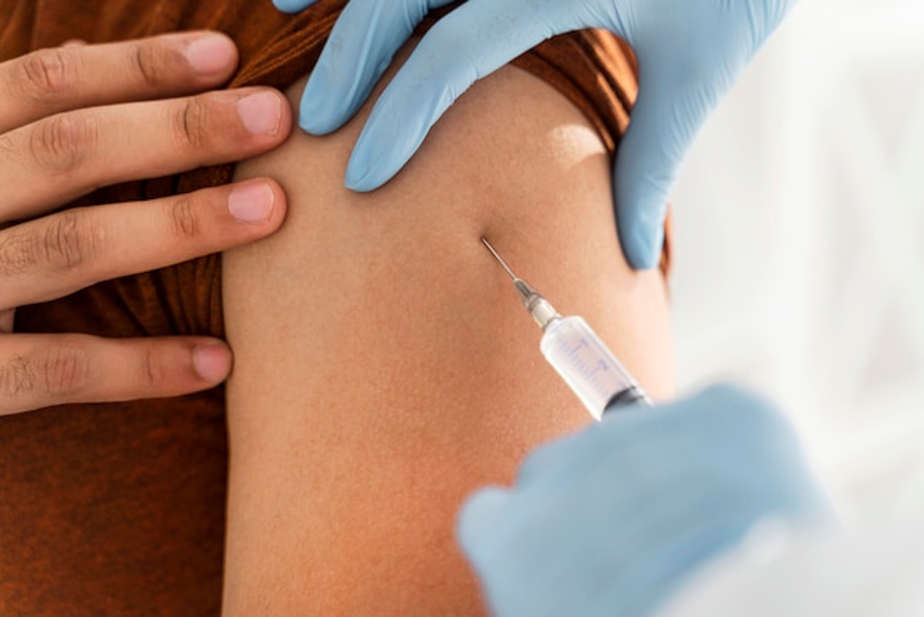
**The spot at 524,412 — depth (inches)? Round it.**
14 inches

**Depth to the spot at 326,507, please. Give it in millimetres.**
335 millimetres

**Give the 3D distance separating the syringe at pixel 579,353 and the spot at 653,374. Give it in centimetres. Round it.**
6 centimetres

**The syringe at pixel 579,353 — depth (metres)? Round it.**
0.32 metres

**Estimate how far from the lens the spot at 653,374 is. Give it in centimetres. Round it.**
37 centimetres

